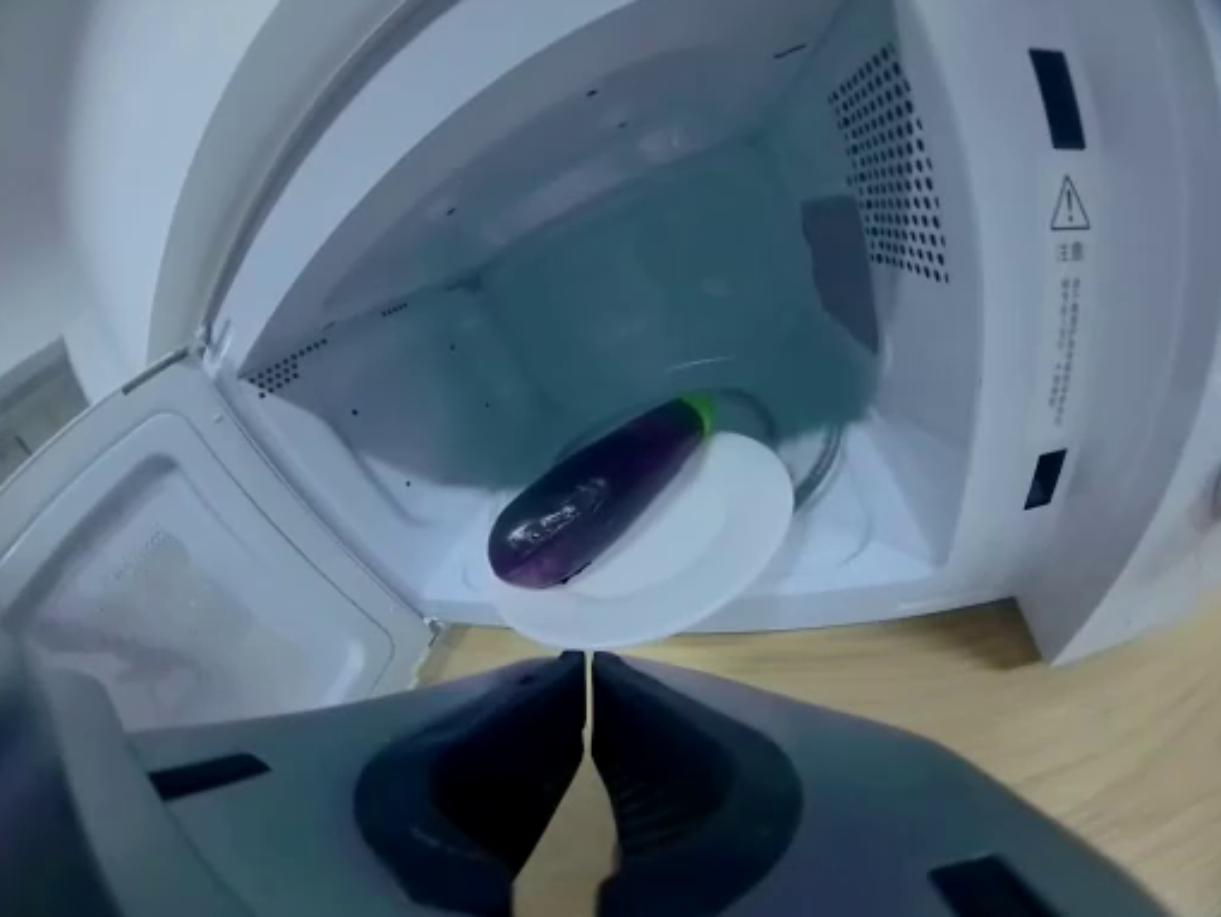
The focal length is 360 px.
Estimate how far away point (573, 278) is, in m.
0.301
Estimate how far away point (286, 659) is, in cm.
16.6
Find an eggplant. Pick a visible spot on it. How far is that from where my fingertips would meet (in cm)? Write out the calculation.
Where the fingertips would meet: pixel (563, 640), depth ≈ 10.7 cm
Eggplant: pixel (585, 501), depth ≈ 15.8 cm
Forward = object depth - fingertip depth = 15.8 - 10.7 = 5.1 cm
Right of the fingertips ≈ 0.7 cm
Down from the fingertips ≈ -4.0 cm
Total distance = sqrt(forward^2 + right^2 + down^2) = sqrt(5.1^2 + 0.7^2 + (-4.0)^2) = 6.5 cm
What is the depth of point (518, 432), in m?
0.366
